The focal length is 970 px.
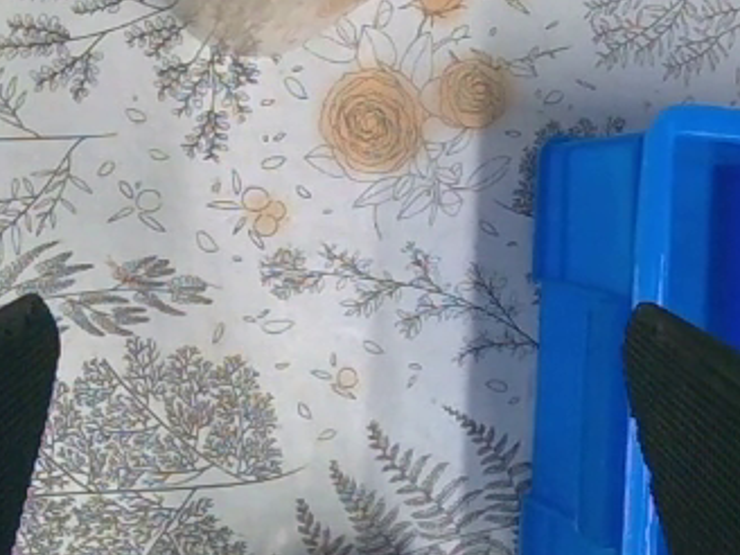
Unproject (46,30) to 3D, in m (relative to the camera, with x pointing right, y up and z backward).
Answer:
(-0.108, 0.082, -0.315)

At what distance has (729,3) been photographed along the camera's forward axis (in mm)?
391

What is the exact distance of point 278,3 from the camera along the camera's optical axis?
0.831ft

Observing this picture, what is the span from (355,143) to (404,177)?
2.2 centimetres

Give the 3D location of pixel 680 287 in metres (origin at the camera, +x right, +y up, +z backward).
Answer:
(0.123, -0.003, -0.388)

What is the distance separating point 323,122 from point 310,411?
0.337ft

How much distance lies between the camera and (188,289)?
33.5 centimetres

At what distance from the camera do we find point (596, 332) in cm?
32.2

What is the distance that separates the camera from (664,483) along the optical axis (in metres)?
0.133

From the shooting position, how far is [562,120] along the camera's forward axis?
0.372m

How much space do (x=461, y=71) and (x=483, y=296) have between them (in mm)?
85

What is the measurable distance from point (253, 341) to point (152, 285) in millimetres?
40

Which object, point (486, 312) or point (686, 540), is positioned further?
point (486, 312)

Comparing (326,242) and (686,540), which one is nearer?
(686,540)

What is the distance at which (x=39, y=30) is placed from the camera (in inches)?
12.36

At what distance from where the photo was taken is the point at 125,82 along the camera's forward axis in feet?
1.061

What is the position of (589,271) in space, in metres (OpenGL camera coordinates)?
(0.074, 0.002, -0.328)

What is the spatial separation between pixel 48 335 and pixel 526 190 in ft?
0.827

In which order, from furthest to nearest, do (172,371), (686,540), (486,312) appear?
1. (486,312)
2. (172,371)
3. (686,540)

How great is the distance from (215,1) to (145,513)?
17.3cm

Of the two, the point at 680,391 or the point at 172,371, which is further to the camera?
the point at 172,371

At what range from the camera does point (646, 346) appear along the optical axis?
0.141 meters

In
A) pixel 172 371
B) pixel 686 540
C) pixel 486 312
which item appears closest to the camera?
pixel 686 540
